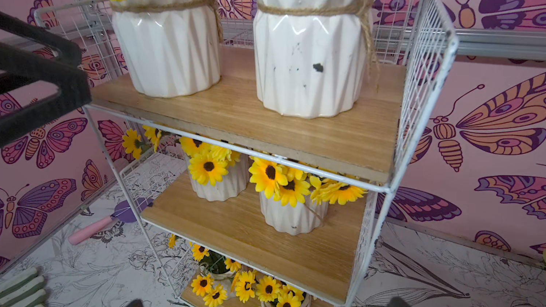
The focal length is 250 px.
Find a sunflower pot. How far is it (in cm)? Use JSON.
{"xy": [167, 42], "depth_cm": 20.1}
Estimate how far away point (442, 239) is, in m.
0.580
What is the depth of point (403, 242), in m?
0.581
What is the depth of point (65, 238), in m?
0.635
